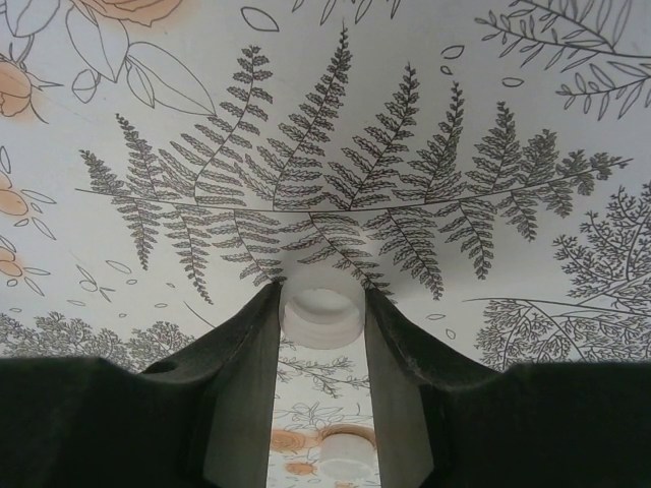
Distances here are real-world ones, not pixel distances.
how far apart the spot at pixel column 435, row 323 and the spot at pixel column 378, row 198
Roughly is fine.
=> Approximately 6 cm
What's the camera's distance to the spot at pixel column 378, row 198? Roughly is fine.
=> Approximately 12 cm
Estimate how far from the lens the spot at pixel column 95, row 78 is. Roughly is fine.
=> Approximately 11 cm
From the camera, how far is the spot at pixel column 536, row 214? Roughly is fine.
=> Approximately 12 cm
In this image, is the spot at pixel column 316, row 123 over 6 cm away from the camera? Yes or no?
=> Yes
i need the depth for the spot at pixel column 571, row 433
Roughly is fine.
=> Approximately 3 cm
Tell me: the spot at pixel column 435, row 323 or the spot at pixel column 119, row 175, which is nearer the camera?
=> The spot at pixel column 119, row 175
